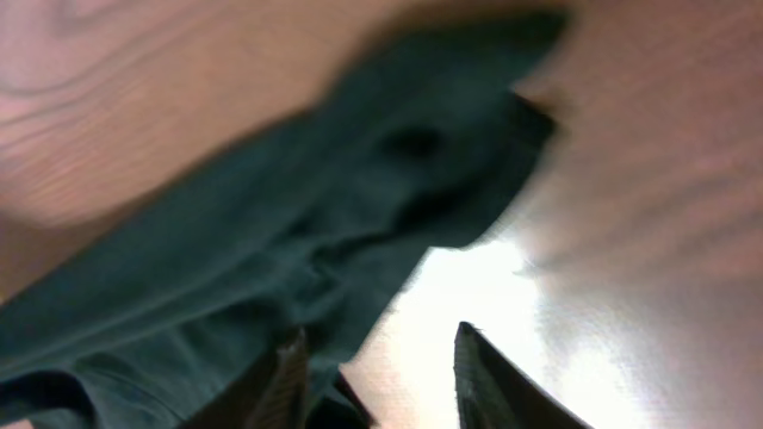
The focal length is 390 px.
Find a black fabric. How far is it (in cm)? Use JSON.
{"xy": [279, 243], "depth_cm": 23.9}
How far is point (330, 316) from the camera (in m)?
0.250
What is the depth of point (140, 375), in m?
0.321
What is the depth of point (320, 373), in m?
0.274
